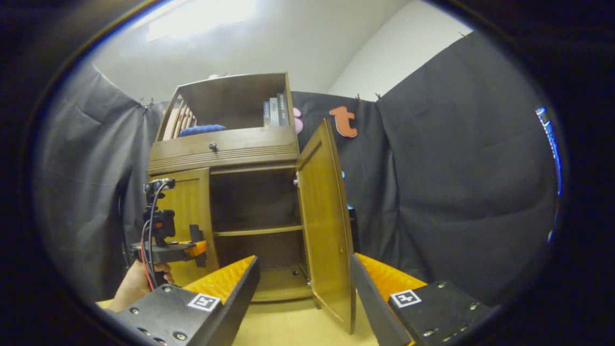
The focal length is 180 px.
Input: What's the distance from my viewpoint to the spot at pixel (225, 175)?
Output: Around 52.4 cm
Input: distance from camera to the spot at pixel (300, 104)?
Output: Around 109.0 cm
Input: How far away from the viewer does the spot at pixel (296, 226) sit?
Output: Around 51.9 cm
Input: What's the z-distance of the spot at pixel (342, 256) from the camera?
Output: Around 25.2 cm
